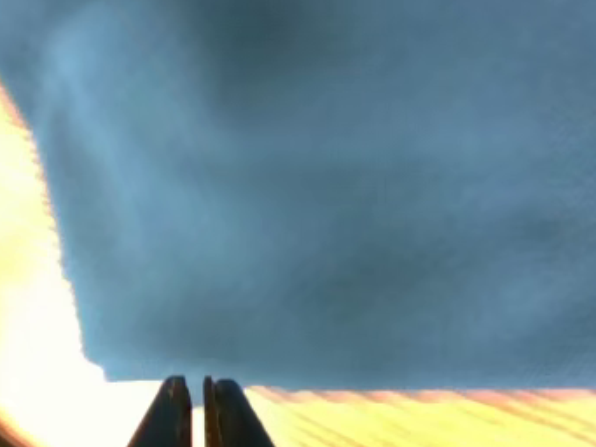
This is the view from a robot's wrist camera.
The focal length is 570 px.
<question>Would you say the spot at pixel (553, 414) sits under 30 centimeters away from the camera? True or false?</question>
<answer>True</answer>
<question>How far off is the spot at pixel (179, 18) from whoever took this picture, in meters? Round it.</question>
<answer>Around 0.15 meters</answer>
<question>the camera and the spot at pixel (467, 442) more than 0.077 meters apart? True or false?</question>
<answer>True</answer>
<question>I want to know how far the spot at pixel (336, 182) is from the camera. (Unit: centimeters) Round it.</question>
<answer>Around 14 centimeters</answer>
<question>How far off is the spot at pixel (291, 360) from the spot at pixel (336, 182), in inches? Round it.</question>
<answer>Around 2 inches</answer>
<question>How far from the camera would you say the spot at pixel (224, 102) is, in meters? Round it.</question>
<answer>Around 0.15 meters</answer>
